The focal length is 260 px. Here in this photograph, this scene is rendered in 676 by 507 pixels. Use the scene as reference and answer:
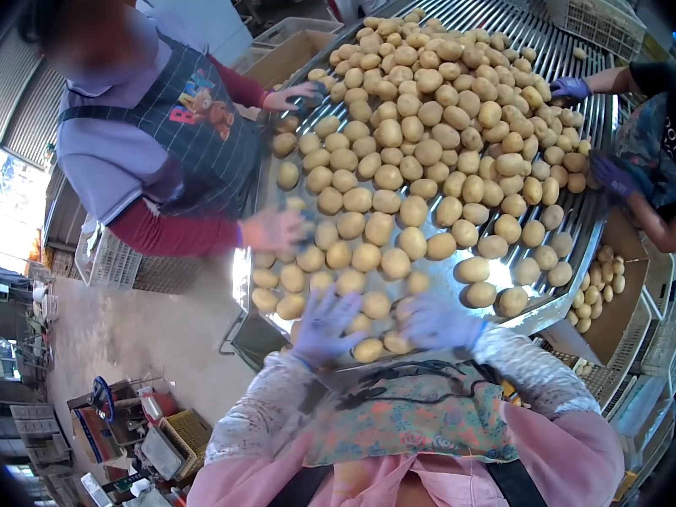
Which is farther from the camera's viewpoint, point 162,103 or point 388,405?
point 162,103

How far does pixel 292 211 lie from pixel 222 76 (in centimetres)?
42.0

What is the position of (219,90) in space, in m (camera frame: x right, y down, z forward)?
(-0.252, -0.343, 0.430)

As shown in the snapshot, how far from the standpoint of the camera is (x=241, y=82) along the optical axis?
21.25 inches

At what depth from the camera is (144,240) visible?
1.258 ft

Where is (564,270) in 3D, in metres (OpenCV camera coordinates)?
(0.513, 0.042, 0.423)

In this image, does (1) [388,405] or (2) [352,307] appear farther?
(2) [352,307]

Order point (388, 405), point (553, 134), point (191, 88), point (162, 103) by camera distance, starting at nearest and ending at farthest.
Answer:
1. point (388, 405)
2. point (162, 103)
3. point (191, 88)
4. point (553, 134)

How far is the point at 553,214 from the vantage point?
45.5 cm

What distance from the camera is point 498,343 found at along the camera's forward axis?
0.365 meters

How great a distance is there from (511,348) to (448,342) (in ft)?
0.391

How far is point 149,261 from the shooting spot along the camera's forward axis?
1.156 m

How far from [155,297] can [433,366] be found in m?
2.004

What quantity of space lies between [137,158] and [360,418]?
0.522m

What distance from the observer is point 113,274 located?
931 millimetres

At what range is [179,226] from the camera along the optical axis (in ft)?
1.440

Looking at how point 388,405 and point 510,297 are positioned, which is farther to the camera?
point 510,297

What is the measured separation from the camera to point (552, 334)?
58.2cm

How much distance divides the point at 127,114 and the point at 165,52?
5.79 inches

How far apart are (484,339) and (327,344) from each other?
0.295 meters

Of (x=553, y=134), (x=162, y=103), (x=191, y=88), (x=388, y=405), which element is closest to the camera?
(x=388, y=405)

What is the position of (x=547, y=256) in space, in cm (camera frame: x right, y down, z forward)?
(44.6, 1.0, 42.3)

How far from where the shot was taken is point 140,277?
117.2 centimetres
